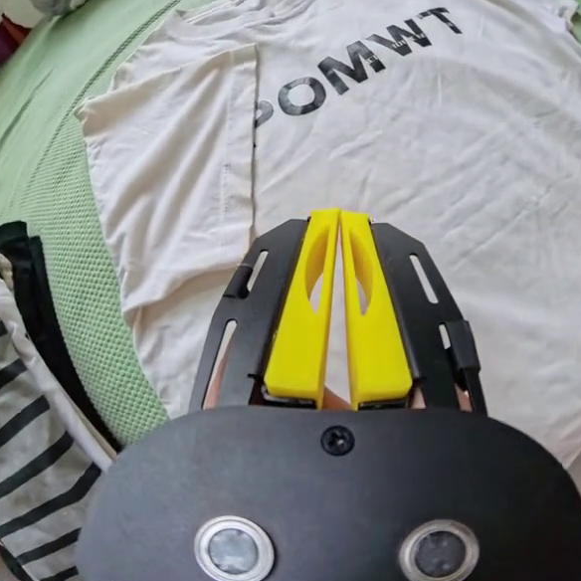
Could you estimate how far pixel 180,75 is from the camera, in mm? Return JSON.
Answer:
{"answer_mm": 223}
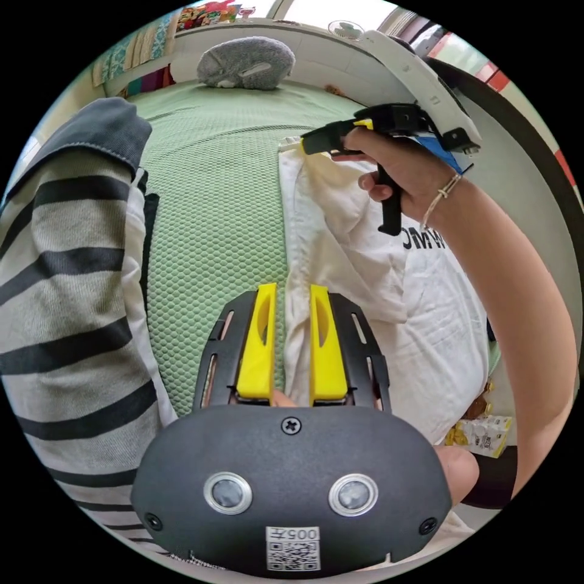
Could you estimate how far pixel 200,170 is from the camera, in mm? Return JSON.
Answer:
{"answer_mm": 178}
